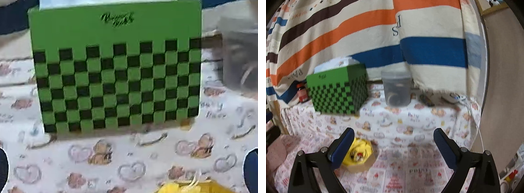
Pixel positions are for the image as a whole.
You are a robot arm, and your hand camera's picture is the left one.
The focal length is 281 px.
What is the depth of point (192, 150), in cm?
34.4
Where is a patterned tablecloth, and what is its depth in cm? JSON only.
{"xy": [80, 174], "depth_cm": 32.8}
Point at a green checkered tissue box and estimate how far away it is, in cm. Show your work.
Position in the image: (116, 73)
Edges: (34, 71), (200, 63)
Apparent size = √((200 − 34)² + (71 − 63)²) = 166 px
Physical size ≈ 17.2 cm
Depth = focal length × physical size ÷ apparent size = 281 × 17.2 ÷ 166 = 29.1 cm
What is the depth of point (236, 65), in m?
0.366
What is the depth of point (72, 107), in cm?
28.3
